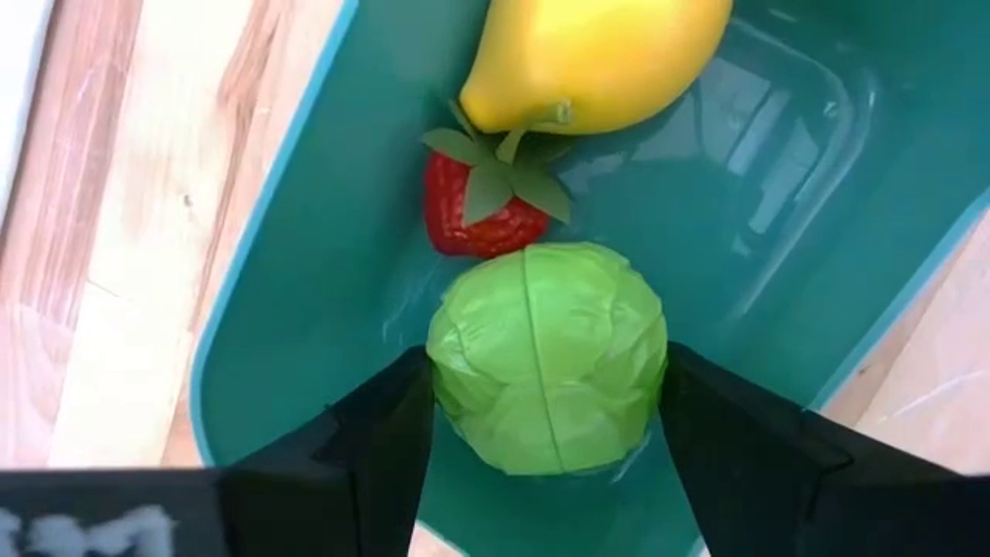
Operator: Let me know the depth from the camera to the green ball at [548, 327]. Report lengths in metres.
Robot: 0.086 metres.
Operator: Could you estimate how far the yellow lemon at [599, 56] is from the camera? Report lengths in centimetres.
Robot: 8.7 centimetres.
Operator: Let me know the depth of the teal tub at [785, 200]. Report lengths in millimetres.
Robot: 120 millimetres.
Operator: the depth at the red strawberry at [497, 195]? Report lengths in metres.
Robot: 0.114 metres.
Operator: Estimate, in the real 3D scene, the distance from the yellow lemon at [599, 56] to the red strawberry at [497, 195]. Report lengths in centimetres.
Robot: 3.8 centimetres.
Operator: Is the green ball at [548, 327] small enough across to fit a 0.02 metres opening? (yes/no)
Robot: No.
